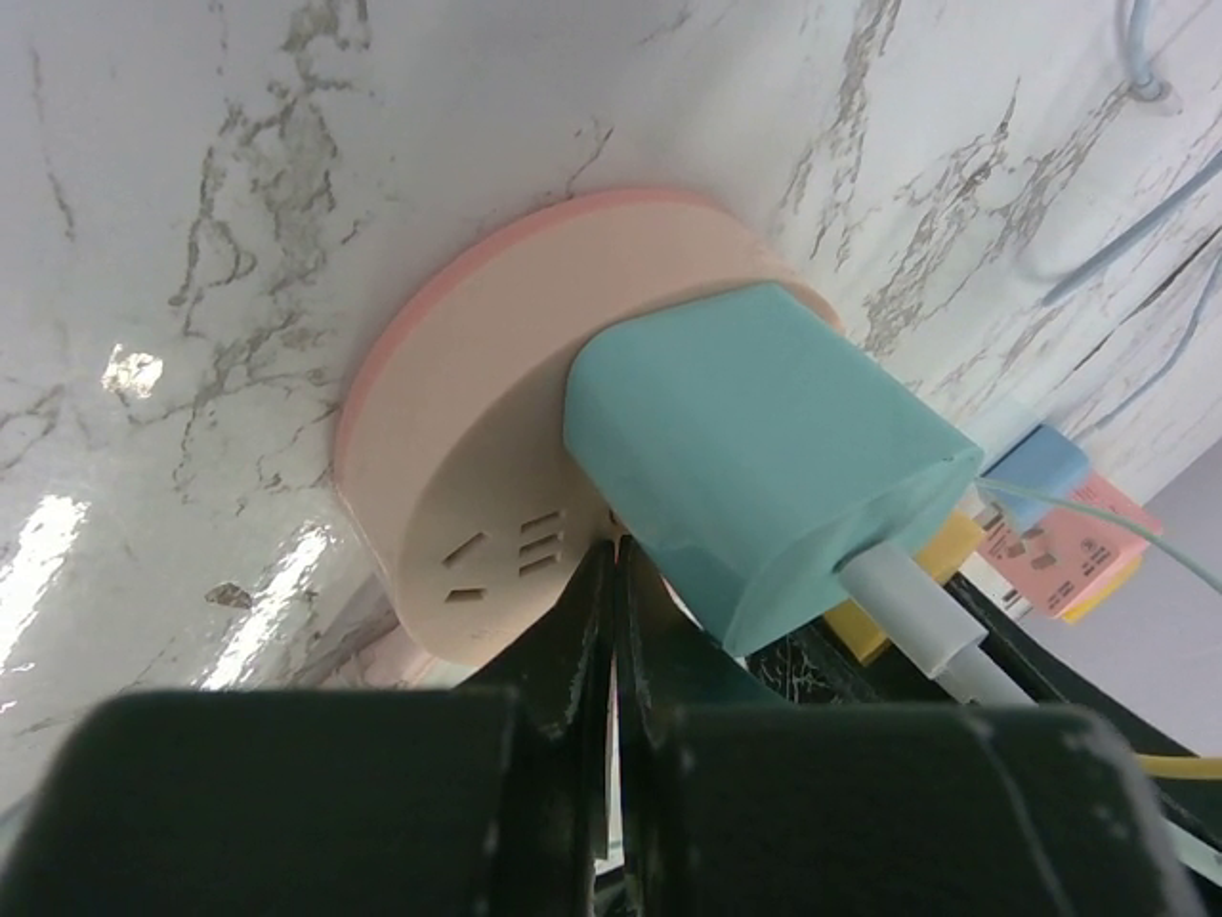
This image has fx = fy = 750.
Input: Point to a round pink socket.
Output: (461, 461)
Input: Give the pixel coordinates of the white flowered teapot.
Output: No white flowered teapot visible.
Input: The teal plug at (764, 461) is how far from the camera in cm? Digits only.
Output: 9.5
